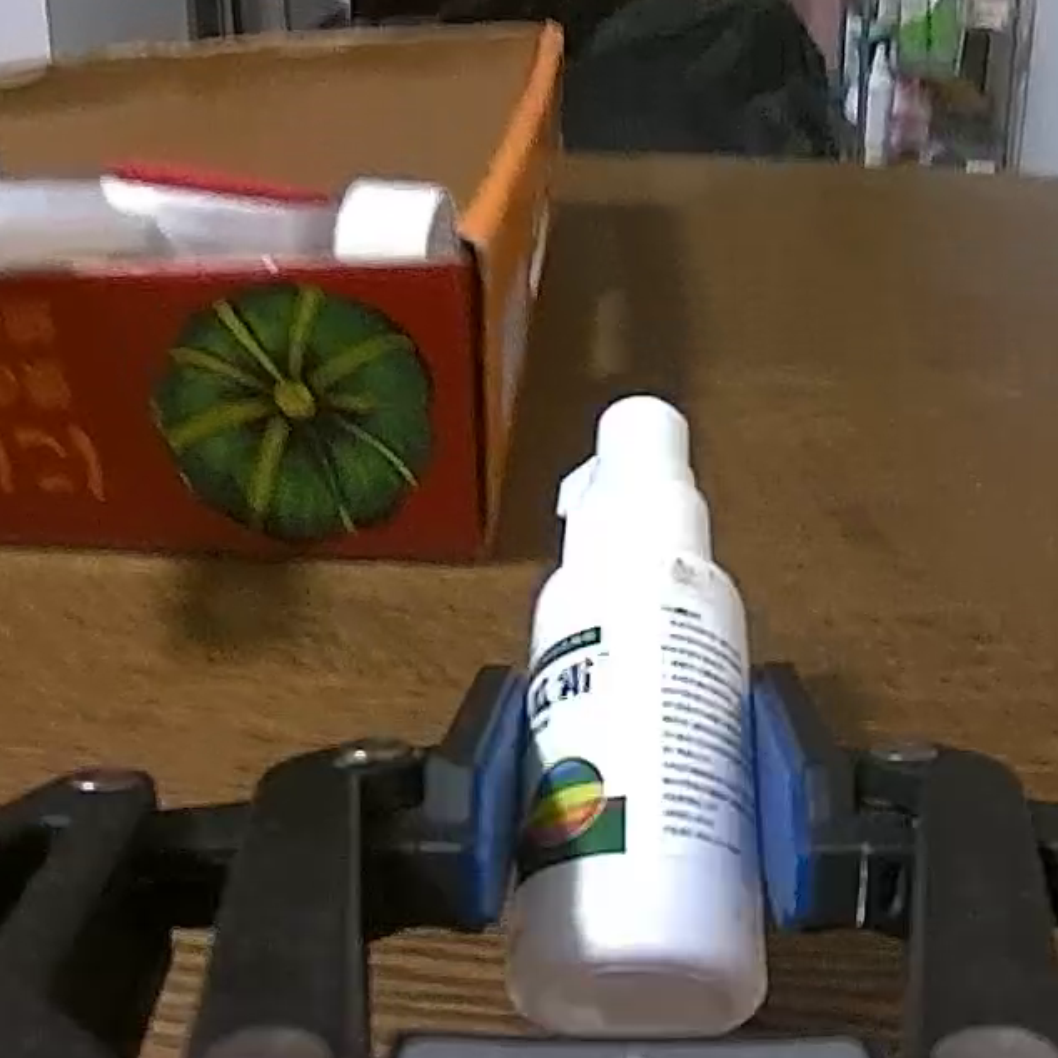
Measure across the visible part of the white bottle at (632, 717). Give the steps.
Actual span ~ 2.3 cm
Edge pixels: (528, 717), (748, 717)
Apparent span = 748 - 528 = 220 px
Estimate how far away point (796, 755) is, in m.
0.108
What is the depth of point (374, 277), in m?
0.224
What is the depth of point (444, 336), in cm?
23.1
